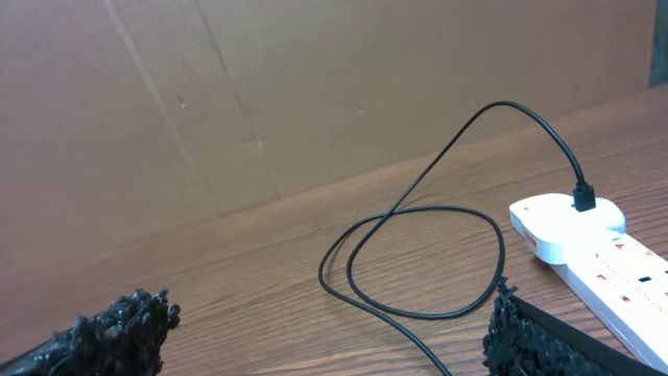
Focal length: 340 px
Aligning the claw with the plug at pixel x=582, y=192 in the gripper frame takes 22 centimeters right and 5 centimeters down.
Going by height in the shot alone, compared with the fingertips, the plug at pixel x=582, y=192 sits higher.
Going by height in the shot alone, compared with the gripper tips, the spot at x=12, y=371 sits lower.
